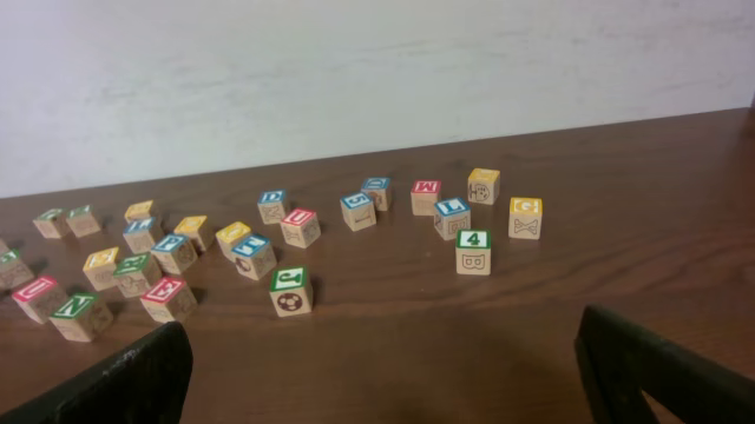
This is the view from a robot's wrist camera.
Q1. Say how far the tool tip is from the cube @ (169, 300).
[A] 29.8 cm
[B] 15.0 cm
A1. A

Q2. gap between jaw tips and the red-lettered block @ (300, 224)?
[A] 142.4 cm
[B] 15.3 cm
[C] 67.8 cm
[D] 32.2 cm
A2. D

